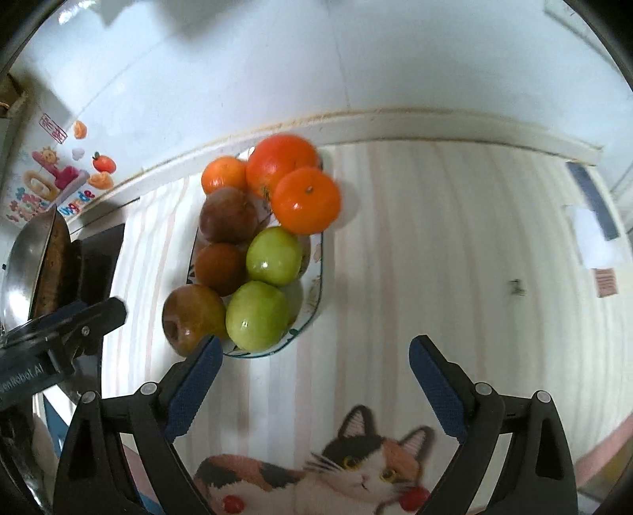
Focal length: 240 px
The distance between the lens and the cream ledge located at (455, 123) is 25.1 cm.
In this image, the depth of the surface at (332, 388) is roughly 21.1 cm.
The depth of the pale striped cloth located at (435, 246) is 23.5 cm.
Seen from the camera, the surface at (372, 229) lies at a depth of 25.7 cm.
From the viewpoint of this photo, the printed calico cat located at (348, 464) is 17.9 cm away.
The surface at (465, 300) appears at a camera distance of 20.9 cm.
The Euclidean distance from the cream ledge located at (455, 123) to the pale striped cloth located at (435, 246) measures 18.9 cm.
